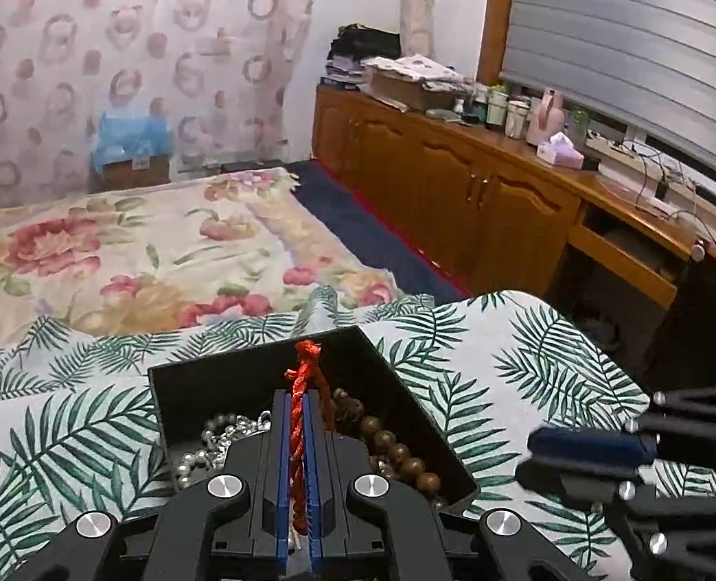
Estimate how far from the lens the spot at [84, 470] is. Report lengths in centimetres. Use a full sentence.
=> The estimated depth of the spot at [84, 470] from the camera is 19.1 cm.
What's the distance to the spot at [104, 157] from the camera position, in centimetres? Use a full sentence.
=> Looking through the camera, the spot at [104, 157] is about 154.8 cm away.
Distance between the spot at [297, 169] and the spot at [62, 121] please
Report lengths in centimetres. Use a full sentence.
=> From the spot at [297, 169] to the spot at [62, 121] it is 111.6 cm.
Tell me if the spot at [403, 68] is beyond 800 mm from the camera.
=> Yes
